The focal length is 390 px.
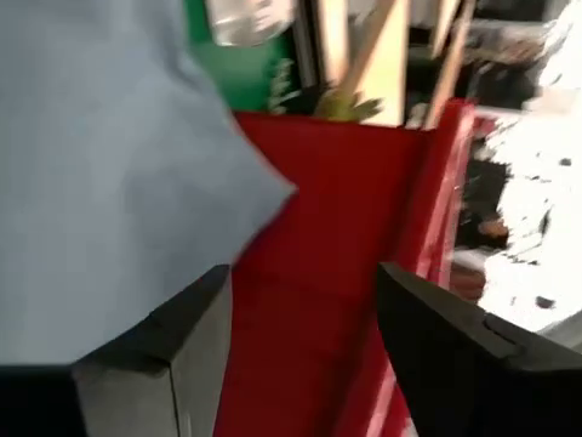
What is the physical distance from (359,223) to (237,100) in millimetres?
206

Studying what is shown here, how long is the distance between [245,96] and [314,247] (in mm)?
214

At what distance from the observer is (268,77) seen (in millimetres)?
428

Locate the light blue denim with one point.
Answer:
(17,158)

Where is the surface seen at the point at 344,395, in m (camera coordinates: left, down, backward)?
(-0.026, 0.088, -0.198)

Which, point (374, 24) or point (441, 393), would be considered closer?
point (441, 393)

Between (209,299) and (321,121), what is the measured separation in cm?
24.6

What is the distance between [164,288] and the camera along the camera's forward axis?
0.783 feet

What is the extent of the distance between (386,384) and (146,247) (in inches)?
6.03

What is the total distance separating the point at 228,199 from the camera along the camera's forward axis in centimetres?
25.1

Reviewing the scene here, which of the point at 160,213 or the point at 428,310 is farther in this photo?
the point at 160,213

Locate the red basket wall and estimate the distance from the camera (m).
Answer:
(334, 243), 0.246 m

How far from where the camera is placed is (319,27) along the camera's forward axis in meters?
0.459

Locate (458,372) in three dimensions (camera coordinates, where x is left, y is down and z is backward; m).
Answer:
(-0.028, 0.026, -0.067)

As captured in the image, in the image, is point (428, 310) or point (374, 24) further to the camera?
point (374, 24)

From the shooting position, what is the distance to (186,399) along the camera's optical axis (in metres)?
0.061

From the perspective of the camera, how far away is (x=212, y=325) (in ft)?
0.252

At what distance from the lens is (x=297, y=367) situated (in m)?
0.212

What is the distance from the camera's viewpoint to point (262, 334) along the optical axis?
0.746 ft
